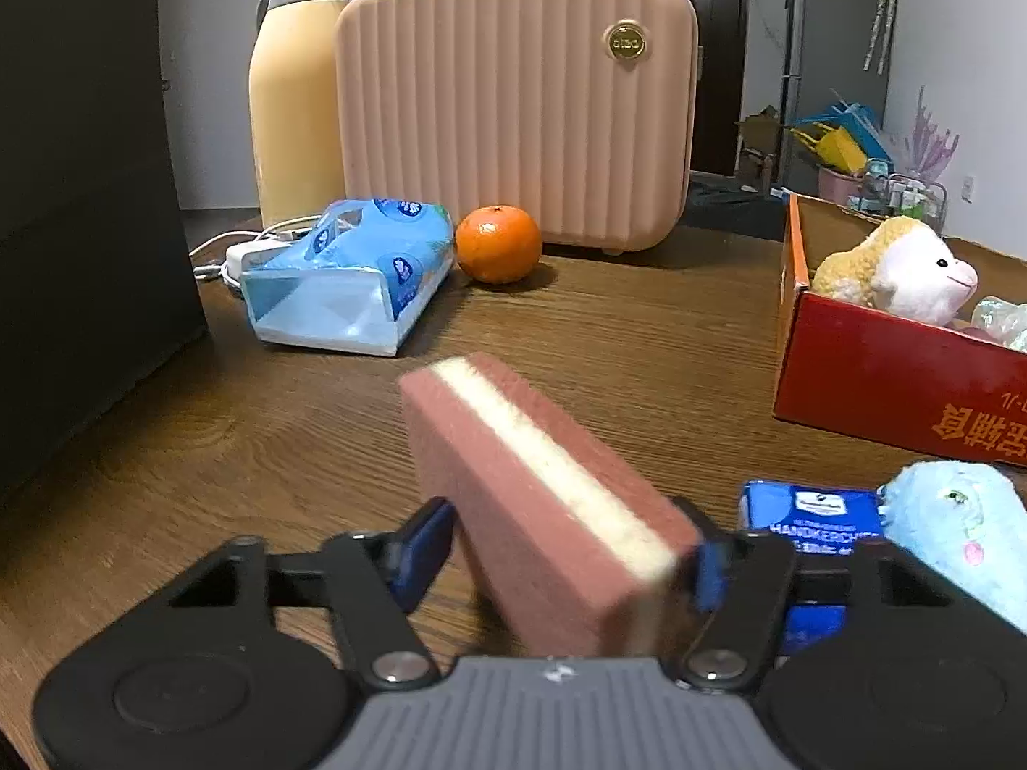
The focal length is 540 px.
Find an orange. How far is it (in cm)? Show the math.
Location: (497, 240)
Edges: (455, 244), (541, 244)
Apparent size = 541 - 455 = 86 px
True size ≈ 6.1 cm
Depth = focal length * true size / apparent size = 540 * 6.1 / 86 = 38.3 cm
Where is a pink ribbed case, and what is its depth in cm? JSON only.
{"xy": [485, 90], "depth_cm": 37.6}
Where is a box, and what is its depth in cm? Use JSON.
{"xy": [872, 374], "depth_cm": 22.4}
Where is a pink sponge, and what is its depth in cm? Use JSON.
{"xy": [573, 544], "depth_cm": 10.7}
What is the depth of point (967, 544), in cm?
14.1
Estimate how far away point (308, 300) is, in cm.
28.7
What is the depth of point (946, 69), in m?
1.443
